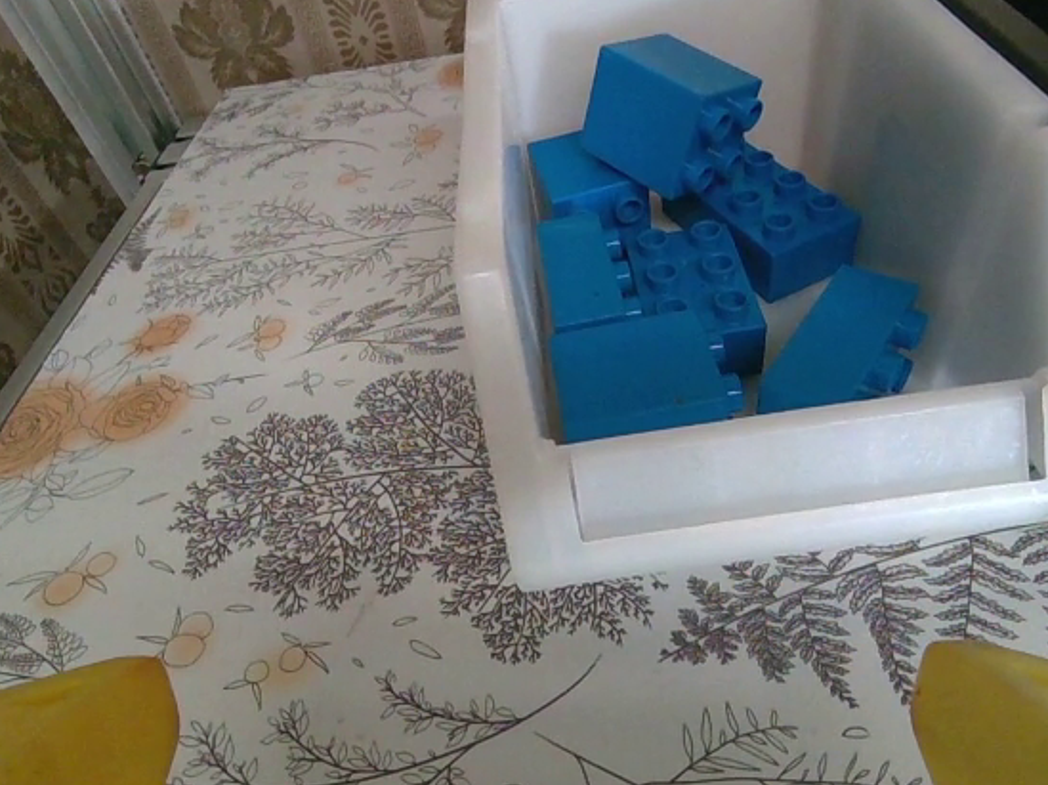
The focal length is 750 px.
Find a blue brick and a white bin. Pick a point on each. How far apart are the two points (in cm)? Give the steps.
Blue brick: at (670, 113), depth ≈ 21.0 cm
White bin: at (985, 195), depth ≈ 15.6 cm
Offset in the image plane ≈ 6.9 cm
Depth offset = 21.0 − 15.6 = 5.4 cm
Total distance = √(offset in the image plane² + depth offset²) = √(6.9² + 5.4²) = 8.8 cm
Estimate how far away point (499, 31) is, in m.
0.221
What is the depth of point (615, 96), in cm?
22.3
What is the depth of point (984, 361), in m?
0.164
